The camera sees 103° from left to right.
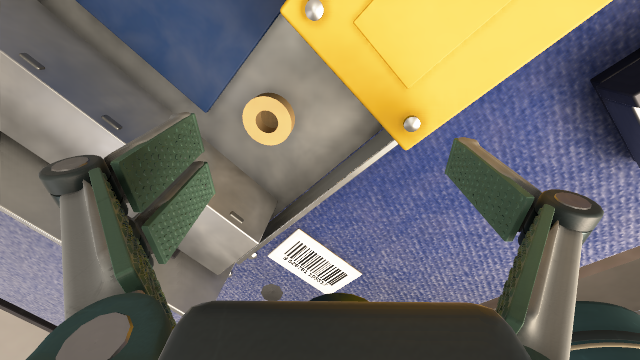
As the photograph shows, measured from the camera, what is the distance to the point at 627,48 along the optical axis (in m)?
0.238

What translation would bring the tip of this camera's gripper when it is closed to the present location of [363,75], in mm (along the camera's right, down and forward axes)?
(27, -59, 10)

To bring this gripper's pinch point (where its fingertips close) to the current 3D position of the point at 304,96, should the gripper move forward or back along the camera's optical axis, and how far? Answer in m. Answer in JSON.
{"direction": "forward", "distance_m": 0.109}

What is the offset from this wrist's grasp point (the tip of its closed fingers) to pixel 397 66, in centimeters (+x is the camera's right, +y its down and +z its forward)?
(4.9, -6.2, 0.3)

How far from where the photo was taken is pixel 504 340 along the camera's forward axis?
0.070 feet

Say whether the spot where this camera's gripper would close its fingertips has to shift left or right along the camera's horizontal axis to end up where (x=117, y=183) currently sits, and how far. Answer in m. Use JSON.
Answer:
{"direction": "left", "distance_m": 0.095}

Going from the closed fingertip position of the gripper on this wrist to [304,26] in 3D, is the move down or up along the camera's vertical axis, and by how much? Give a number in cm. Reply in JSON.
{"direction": "up", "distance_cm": 8.8}

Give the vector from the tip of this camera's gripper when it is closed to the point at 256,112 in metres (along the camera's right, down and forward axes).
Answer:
(-0.074, -0.058, 0.106)

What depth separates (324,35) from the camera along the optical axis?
0.576 ft

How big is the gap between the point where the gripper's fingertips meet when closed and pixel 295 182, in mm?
173

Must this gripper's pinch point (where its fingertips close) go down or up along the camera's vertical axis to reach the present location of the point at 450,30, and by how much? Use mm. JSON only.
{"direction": "up", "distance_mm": 79}

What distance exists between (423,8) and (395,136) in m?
0.085

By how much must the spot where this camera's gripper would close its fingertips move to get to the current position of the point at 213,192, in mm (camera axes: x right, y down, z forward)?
(-82, 25, 13)

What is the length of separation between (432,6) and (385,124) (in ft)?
0.258

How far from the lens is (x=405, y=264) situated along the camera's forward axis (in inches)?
16.31

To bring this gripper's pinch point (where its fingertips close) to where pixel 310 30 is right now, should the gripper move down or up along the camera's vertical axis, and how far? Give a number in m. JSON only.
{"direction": "up", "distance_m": 0.086}

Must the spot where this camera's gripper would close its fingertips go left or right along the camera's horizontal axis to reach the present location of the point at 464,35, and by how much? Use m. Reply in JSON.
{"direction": "right", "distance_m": 0.087}

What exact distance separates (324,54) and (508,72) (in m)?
0.125

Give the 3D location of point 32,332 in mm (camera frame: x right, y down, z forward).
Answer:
(-1625, 862, 1453)

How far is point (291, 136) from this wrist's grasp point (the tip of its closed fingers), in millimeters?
145
